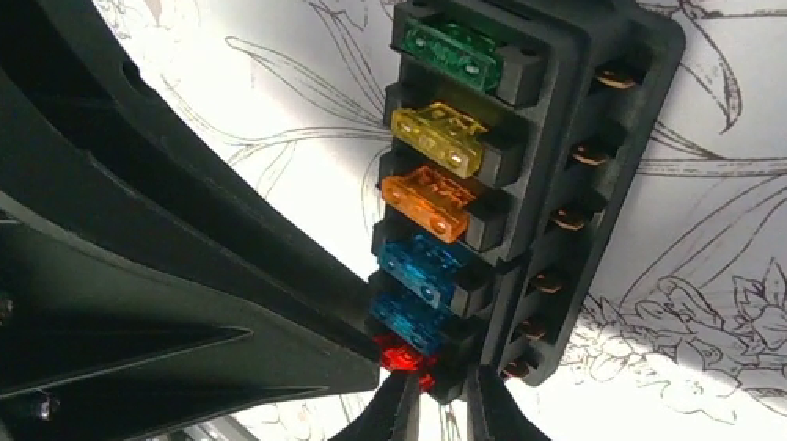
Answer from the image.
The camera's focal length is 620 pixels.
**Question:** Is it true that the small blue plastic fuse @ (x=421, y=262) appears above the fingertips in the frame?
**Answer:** yes

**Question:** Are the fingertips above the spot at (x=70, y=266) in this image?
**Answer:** no

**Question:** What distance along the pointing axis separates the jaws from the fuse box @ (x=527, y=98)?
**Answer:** 11 millimetres

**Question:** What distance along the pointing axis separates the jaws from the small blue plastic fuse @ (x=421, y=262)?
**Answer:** 10 millimetres

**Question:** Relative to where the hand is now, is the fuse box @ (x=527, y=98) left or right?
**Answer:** right

